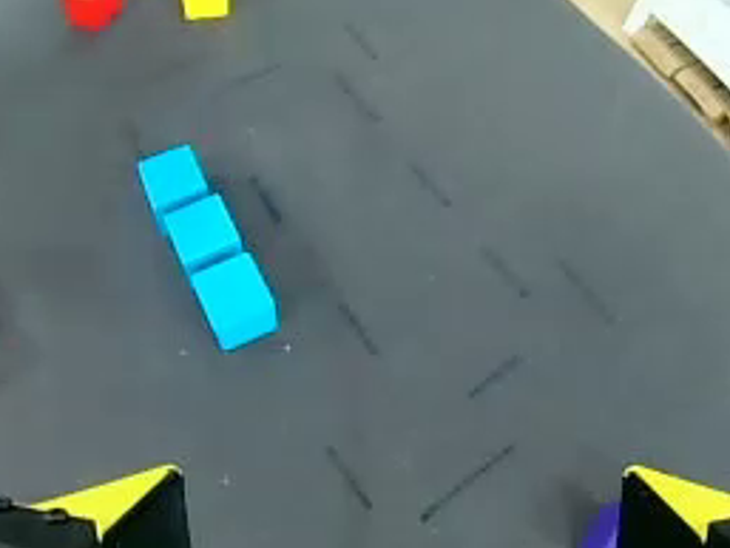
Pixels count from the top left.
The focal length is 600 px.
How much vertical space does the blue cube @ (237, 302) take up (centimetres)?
approximately 2.9 cm
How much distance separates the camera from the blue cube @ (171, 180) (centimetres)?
approximately 27.8 cm
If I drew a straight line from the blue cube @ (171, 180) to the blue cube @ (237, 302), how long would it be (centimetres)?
approximately 7.6 cm
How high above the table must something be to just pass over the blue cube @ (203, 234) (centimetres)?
approximately 2.8 cm
